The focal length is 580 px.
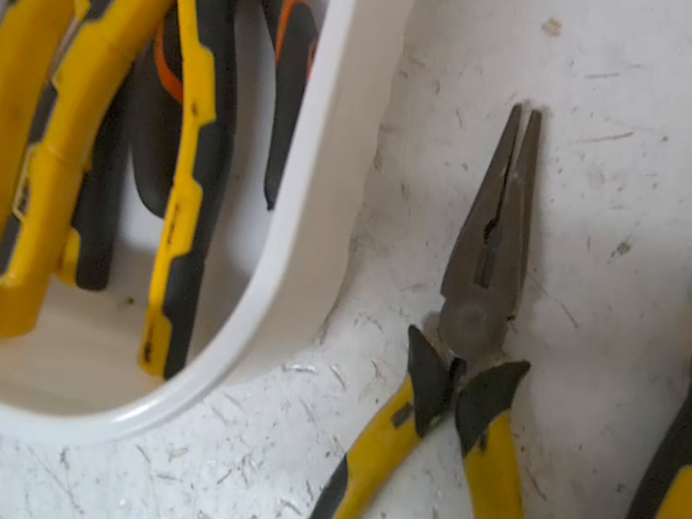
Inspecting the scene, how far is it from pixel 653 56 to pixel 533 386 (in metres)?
0.097

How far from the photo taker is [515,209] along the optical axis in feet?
0.536

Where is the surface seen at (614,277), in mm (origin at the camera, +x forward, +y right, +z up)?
(158, 76, -5)

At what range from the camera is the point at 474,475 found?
14.9 centimetres

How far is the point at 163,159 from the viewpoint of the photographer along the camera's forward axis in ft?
0.612

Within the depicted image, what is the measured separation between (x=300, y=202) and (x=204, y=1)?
0.084 metres

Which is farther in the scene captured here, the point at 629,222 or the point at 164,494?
the point at 164,494

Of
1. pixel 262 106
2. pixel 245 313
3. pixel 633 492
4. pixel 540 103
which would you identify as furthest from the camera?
pixel 262 106

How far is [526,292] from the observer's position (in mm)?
164

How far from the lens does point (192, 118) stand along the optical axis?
175mm

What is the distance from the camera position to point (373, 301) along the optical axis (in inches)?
6.98

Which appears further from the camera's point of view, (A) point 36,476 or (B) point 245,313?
(A) point 36,476

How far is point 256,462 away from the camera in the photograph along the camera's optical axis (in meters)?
0.179

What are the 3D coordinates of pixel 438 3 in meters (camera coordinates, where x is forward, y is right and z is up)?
(0.188, 0.031, 0.078)

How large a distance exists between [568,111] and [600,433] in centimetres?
8.7

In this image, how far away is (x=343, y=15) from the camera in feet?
0.431

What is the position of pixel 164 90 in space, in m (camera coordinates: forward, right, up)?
(0.189, -0.055, 0.049)

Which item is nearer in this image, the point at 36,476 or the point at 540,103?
the point at 540,103

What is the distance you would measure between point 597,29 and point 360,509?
14.9cm

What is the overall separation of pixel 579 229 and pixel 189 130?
11.6 cm

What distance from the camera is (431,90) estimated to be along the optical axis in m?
0.184

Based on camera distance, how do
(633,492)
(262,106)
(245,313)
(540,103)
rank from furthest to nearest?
(262,106) → (540,103) → (633,492) → (245,313)

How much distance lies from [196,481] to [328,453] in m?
0.043
